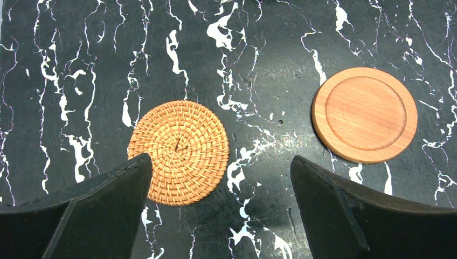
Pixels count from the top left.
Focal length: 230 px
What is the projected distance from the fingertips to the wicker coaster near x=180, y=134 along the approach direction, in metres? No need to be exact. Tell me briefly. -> Still 0.06 m.
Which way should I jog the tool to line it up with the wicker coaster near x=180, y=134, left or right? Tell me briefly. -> Left.
